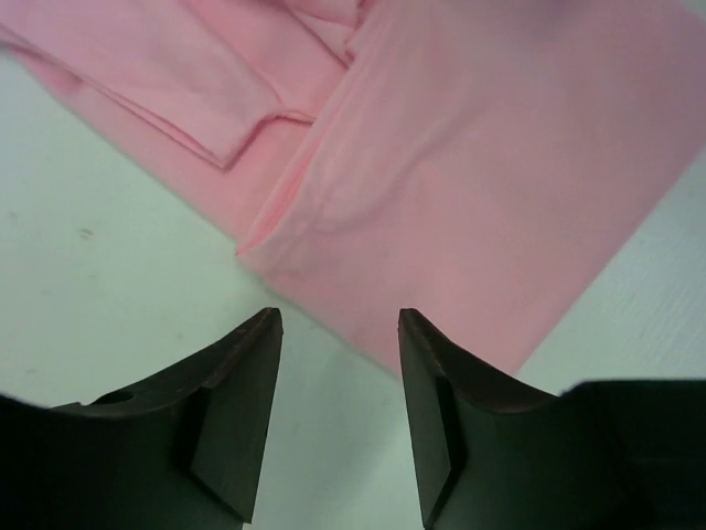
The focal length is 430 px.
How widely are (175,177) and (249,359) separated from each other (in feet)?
0.581

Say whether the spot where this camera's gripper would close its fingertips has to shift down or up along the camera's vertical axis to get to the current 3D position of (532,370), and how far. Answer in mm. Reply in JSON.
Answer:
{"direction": "down", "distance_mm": 42}

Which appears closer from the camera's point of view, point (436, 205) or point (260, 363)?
point (260, 363)

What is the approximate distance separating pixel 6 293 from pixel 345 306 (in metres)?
0.215

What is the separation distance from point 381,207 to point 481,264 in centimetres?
6.6

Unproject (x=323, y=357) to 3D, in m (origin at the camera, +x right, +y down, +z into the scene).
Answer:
(-0.019, 0.052, 0.260)

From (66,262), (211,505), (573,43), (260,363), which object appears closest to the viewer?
(211,505)

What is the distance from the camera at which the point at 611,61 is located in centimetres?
22.5

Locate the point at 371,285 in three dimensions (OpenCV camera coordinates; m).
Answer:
(0.009, 0.008, 0.251)

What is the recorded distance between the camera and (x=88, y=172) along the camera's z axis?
253mm

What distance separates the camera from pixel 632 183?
0.765ft

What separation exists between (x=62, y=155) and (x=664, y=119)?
0.340 m

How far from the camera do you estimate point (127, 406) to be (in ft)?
0.220

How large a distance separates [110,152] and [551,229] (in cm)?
25.7

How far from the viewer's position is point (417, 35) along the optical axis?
23.0cm

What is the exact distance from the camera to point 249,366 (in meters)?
0.110

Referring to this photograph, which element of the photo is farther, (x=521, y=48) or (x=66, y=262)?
(x=66, y=262)

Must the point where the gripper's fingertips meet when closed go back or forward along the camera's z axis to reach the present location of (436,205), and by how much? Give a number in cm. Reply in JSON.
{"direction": "forward", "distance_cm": 9.3}

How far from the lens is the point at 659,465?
0.104ft

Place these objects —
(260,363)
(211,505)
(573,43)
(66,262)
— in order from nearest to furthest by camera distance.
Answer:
(211,505) < (260,363) < (573,43) < (66,262)

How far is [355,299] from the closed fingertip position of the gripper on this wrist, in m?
0.104

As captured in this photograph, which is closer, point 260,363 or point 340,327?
point 260,363

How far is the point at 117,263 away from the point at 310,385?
0.456ft

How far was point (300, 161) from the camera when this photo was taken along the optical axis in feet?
0.799

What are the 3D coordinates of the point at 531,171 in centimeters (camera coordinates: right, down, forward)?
(9.6, -5.5, 23.6)

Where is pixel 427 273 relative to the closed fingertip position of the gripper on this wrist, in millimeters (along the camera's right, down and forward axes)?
(47, -15, 99)

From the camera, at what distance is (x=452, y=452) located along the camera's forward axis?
7.6 centimetres
